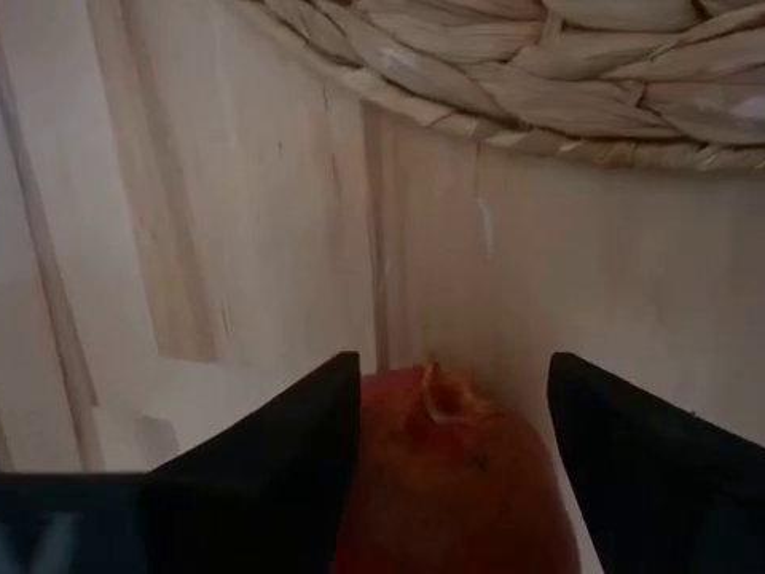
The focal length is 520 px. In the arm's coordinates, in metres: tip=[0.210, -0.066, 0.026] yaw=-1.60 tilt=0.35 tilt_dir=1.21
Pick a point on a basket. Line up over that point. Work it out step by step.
Basket: at (687, 85)
Where the gripper would land: (504, 320)
Offset right in the picture ≈ 0.041 m
Offset up in the picture ≈ 0.062 m
Picture right, in the arm's axes = (cos(yaw), sin(yaw)) = (cos(-1.60), sin(-1.60)) = (-0.029, -1.000)
Picture up, in the arm's axes = (-sin(yaw), cos(yaw)) = (1.000, -0.029)
Move = offset right · picture right + offset up · picture up = 0.041 · (-0.029, -1.000) + 0.062 · (1.000, -0.029) = (0.061, -0.043) m
Target = tip + move = (0.210, -0.066) + (0.061, -0.043) = (0.271, -0.109) m
Length of the move = √(0.061² + (-0.043)²) = 0.075 m
Lined up to begin with (within 0.02 m)? 0.075 ≥ 0.02, so no
